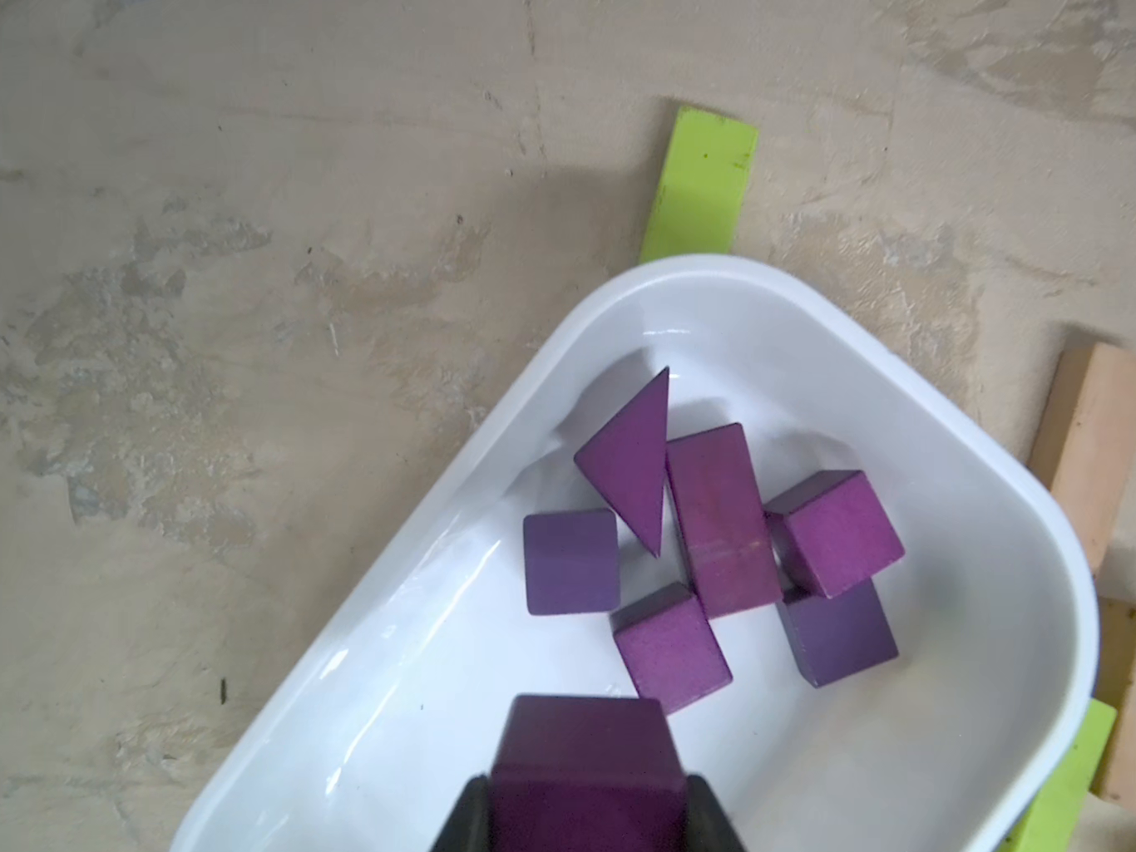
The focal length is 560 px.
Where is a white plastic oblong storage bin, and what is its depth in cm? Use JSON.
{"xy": [872, 777], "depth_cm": 17.0}
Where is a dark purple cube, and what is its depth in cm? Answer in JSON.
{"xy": [833, 531], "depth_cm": 17.4}
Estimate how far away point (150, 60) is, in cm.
21.1
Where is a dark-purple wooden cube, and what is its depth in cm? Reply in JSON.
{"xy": [590, 780], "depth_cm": 8.1}
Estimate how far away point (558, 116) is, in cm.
20.7
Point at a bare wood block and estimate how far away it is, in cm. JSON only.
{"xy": [1105, 382], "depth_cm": 19.0}
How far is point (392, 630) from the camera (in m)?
0.199
